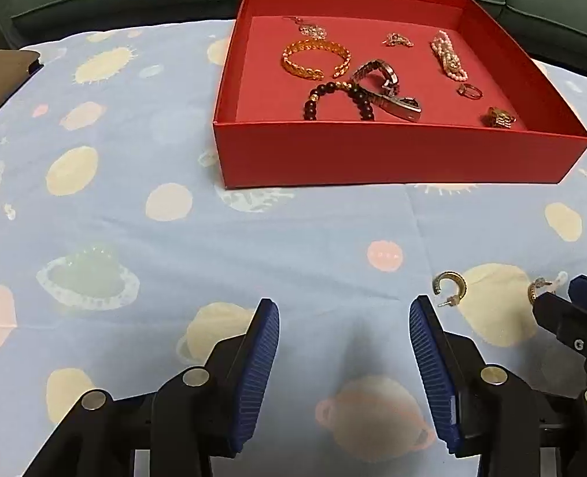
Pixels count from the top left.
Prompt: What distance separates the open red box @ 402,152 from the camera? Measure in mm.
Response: 183 millimeters

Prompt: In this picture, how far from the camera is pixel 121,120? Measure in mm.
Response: 240 millimeters

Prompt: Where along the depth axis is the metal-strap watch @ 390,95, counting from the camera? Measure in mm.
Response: 242 millimeters

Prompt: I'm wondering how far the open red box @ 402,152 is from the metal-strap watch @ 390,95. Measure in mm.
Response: 85 millimeters

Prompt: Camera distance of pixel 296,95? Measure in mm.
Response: 250 millimeters

